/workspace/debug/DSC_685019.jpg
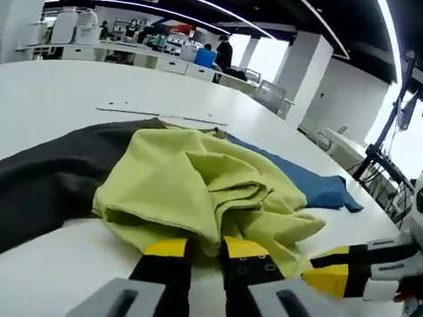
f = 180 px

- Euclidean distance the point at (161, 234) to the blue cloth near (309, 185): 0.3 metres
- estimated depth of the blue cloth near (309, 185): 0.3 metres
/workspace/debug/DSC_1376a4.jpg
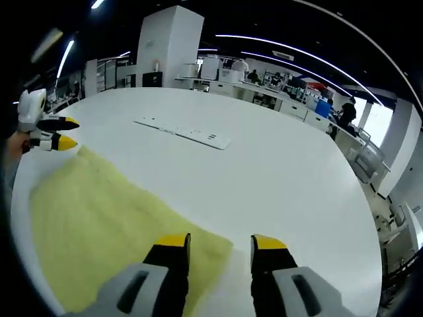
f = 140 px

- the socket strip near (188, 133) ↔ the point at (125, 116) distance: 0.3 metres
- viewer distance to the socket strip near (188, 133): 0.3 metres
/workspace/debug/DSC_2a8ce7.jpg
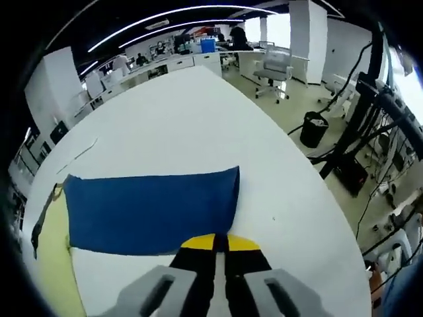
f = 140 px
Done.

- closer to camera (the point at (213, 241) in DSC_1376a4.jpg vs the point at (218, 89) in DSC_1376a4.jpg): the point at (213, 241) in DSC_1376a4.jpg
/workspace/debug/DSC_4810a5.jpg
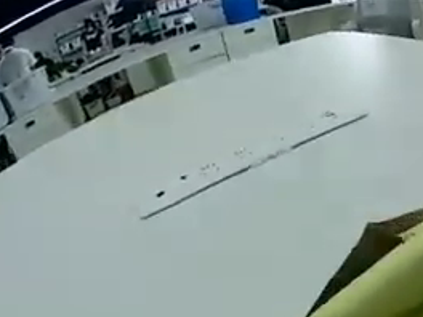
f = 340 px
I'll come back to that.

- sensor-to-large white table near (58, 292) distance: 0.3 metres
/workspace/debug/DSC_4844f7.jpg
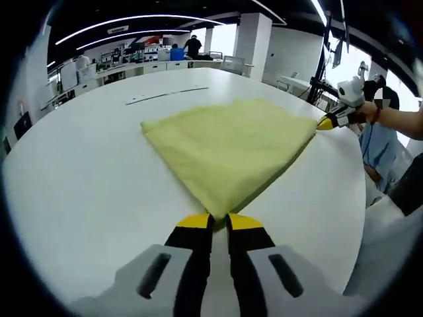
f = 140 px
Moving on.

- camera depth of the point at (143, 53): 3.6 metres
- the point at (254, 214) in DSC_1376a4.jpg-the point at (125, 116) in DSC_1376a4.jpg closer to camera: the point at (254, 214) in DSC_1376a4.jpg
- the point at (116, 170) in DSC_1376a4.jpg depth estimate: 0.2 metres
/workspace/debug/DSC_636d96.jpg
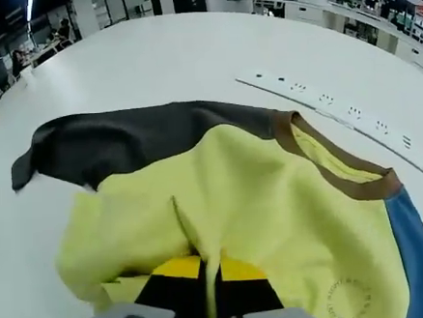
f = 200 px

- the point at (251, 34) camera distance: 0.5 metres
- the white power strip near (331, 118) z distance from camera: 0.2 metres
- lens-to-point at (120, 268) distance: 0.1 metres
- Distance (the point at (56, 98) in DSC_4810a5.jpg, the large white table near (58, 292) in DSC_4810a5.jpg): 2.0 metres
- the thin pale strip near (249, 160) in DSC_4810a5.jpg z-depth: 0.4 metres
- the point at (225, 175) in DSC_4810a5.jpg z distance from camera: 0.4 metres
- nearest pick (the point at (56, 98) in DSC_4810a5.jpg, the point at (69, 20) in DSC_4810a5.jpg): the point at (56, 98) in DSC_4810a5.jpg
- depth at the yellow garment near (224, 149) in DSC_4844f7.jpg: 0.2 metres
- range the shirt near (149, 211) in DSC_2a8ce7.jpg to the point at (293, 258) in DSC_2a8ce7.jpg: 0.2 metres
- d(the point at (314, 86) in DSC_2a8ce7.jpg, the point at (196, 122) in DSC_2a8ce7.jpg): 3.9 metres
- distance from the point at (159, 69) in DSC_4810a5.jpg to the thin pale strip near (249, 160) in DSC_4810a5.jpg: 2.2 metres
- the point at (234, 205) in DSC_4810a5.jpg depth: 0.3 metres
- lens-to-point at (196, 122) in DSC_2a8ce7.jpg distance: 0.3 metres
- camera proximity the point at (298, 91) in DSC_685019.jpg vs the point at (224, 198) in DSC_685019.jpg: the point at (224, 198) in DSC_685019.jpg
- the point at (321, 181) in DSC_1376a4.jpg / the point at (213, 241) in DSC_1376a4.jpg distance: 0.3 metres
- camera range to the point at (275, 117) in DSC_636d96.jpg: 0.2 metres
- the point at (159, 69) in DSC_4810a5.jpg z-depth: 2.5 metres
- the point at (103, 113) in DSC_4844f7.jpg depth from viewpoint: 0.3 metres
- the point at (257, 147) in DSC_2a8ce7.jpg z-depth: 0.2 metres
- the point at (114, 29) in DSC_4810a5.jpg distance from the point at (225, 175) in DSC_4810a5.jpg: 5.7 metres
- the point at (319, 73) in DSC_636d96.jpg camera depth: 0.3 metres
